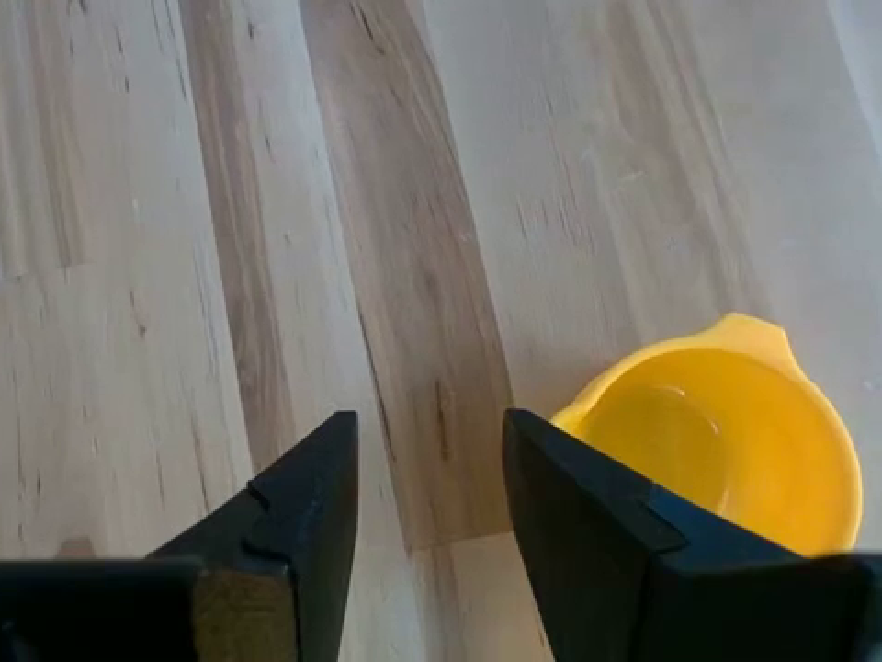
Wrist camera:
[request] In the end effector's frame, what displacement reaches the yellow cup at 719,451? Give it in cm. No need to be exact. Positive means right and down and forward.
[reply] (10, 4, 6)
